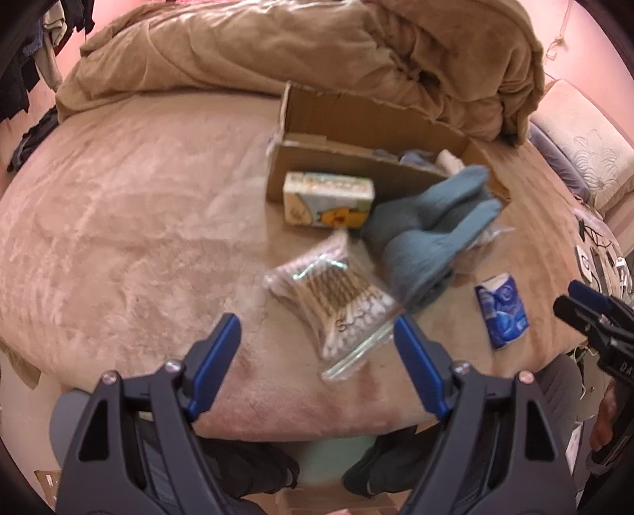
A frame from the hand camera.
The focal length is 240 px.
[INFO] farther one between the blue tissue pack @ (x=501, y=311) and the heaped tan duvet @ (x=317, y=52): heaped tan duvet
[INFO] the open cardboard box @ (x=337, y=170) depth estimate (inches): 6.9
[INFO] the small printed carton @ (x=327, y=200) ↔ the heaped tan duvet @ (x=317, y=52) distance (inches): 12.1
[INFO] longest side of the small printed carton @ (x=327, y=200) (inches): 2.5
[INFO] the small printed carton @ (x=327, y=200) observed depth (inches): 6.6
